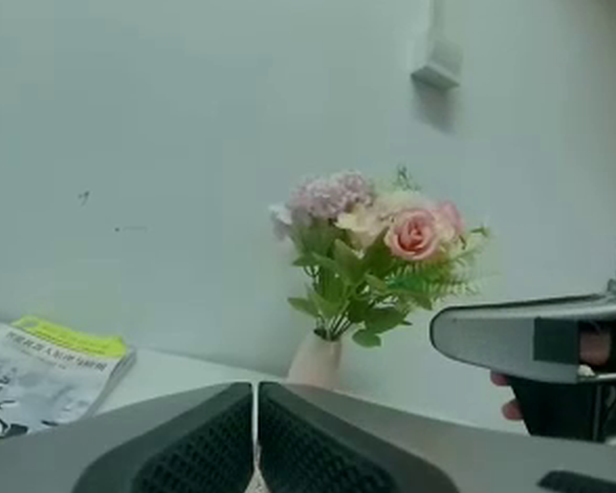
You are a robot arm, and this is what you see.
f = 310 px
The point at [15, 208] sits 34.3 centimetres from the camera.
The distance between the camera and the point at [218, 441] comes out to 8.2 centimetres.
From the lens, the point at [66, 315] is about 39.2 centimetres away.
The camera sees the point at [227, 101] at a depth of 43.8 centimetres.
In terms of distance to the camera, between the point at [394, 445] and the point at [426, 160] the larger belongs to the point at [426, 160].
Measured from the camera, the point at [200, 63] is 41.4 centimetres away.
